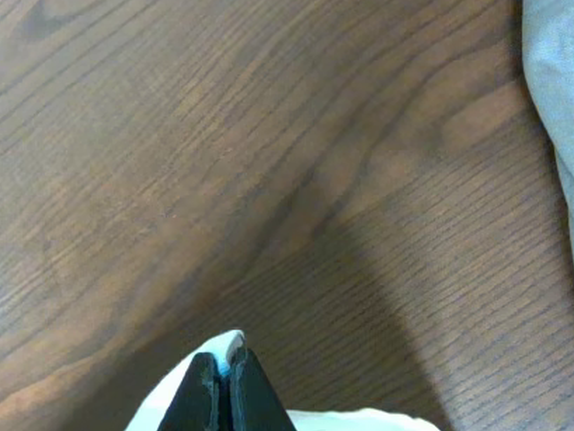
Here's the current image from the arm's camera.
Q1. How far off is pixel column 546, row 301 from whoever took this picture? No need to be exact.
A1. 226 millimeters

Q2. What's the camera's distance to pixel column 278, row 403? No need to be exact.
A2. 71 millimeters

Q3. In this picture, how far from the camera is pixel column 570, row 413? No need to be exact.
A3. 218 millimeters

Q4. Measure the straight-line distance from pixel column 570, row 413 to pixel column 546, row 301. No need to be exact.
A4. 49 millimeters

Q5. Determine the distance from pixel column 256, row 171 to pixel column 421, row 260. No need to be exact.
A5. 104 millimeters

Q6. How far is pixel column 490, row 242 from where the picture was taken? No need to be exact.
A6. 235 millimeters

